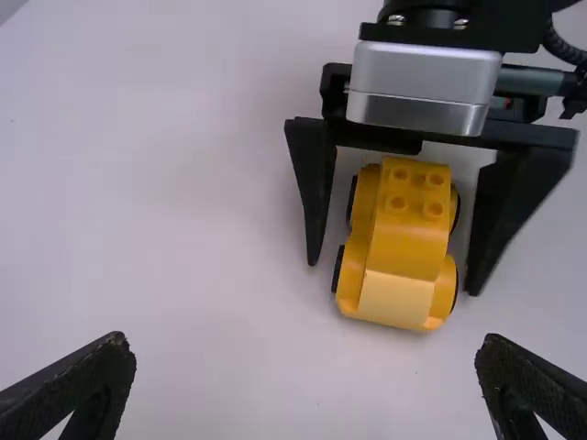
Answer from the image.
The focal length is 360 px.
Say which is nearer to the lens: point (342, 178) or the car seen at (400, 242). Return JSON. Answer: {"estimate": "car seen at (400, 242)"}
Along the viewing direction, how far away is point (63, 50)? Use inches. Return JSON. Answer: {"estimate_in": 12.7}
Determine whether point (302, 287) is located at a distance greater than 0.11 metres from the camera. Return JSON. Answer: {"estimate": true}
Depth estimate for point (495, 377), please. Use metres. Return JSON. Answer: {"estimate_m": 0.086}
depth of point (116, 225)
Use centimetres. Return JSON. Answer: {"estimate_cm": 22.8}
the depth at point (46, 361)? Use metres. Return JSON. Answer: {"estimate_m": 0.188}
